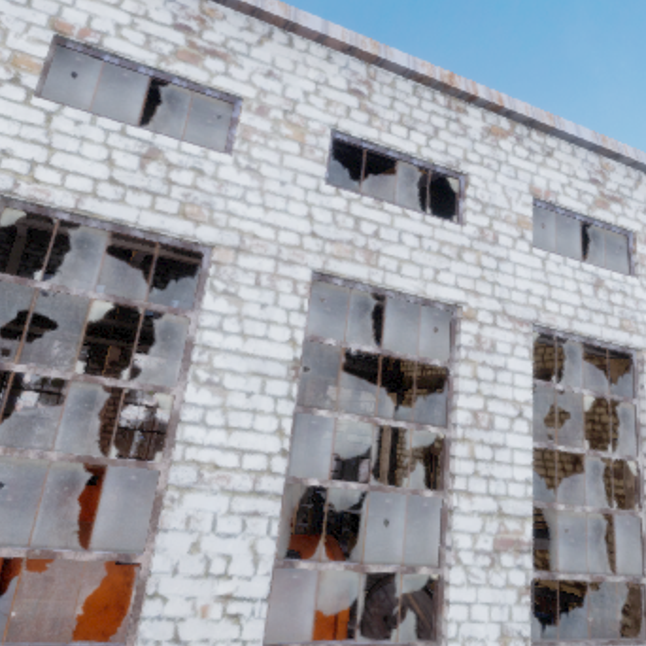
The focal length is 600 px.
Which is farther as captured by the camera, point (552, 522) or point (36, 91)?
point (552, 522)

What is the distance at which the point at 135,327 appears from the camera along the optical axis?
82.4ft

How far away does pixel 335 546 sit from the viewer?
509 inches

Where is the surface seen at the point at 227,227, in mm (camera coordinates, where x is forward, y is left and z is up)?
(8993, 1432, 1480)

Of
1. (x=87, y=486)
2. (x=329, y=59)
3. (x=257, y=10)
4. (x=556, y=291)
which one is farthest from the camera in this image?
(x=87, y=486)

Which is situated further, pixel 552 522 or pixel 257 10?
pixel 552 522

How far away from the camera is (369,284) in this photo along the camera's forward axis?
996 cm

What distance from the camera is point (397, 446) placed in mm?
29973

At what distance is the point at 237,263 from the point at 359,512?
19356 millimetres

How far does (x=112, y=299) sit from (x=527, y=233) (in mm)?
7707

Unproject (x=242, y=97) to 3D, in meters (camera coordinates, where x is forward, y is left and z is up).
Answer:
(9.30, 1.30, 3.67)

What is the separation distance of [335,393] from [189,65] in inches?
1453

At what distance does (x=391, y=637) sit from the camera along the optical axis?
1297 centimetres

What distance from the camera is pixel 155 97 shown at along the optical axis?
43.4 feet

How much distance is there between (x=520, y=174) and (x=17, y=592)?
36.5 ft

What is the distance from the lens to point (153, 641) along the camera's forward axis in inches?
320

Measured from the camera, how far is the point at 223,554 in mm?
8580

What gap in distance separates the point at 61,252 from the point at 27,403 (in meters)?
20.5

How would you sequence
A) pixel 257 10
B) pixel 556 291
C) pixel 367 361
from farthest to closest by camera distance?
pixel 367 361 → pixel 556 291 → pixel 257 10

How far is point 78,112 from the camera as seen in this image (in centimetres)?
820

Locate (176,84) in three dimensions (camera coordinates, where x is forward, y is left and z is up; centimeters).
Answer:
(896, 229, 376)

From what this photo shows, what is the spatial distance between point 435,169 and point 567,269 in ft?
11.2
